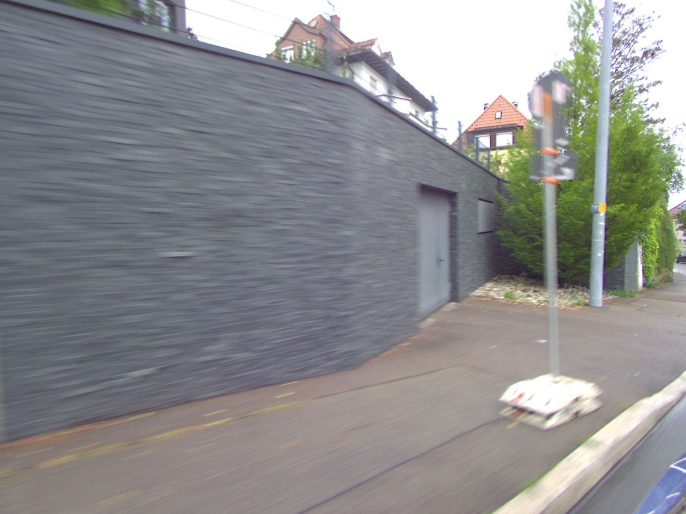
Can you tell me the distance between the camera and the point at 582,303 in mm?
10337

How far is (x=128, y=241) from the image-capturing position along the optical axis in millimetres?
3220

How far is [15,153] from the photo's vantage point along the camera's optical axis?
9.06ft

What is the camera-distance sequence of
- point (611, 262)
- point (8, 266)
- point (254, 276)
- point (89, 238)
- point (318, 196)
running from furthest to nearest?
point (611, 262), point (318, 196), point (254, 276), point (89, 238), point (8, 266)

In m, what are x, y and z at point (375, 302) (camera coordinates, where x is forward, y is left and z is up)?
(5.21, -0.39, -0.53)

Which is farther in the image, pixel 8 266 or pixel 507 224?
pixel 507 224

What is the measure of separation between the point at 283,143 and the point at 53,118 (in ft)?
5.88

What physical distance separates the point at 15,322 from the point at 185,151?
5.36 ft

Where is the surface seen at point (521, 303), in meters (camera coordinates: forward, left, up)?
(9.65, -3.95, -0.99)

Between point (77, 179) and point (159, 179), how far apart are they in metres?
0.55

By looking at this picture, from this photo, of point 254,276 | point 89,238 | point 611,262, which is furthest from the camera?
point 611,262

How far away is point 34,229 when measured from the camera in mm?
2848

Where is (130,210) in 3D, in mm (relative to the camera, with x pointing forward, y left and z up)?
(3194, 1580, 334)

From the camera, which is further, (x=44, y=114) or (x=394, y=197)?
(x=394, y=197)

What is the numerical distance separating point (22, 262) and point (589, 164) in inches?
505

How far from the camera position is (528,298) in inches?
405

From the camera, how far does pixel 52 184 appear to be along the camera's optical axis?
2898 mm

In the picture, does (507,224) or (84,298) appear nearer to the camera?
(84,298)

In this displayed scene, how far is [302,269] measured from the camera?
4249 mm

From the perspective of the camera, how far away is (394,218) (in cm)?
579

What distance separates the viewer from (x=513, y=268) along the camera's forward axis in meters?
15.1

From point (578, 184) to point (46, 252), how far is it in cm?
1207

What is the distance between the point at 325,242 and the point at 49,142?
2451 millimetres
